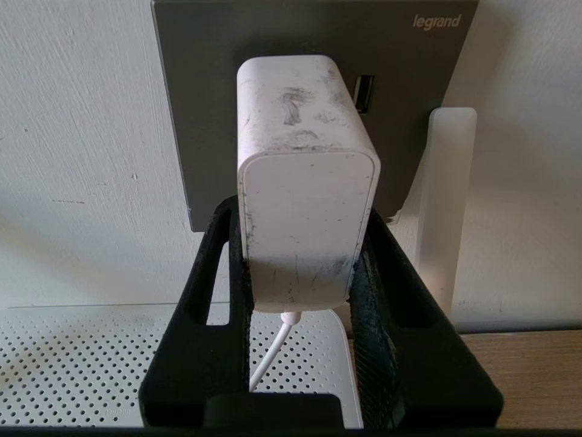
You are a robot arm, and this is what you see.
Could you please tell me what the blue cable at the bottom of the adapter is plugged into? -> The cable at the bottom of the adapter is actually white, not blue, and it goes into the adapter's underside.
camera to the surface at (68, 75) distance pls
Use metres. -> That's 0.126 m.
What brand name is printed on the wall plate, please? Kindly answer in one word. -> Legrand
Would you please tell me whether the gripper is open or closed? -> The gripper is partly open, with its black fingers on either side of the white adapter.
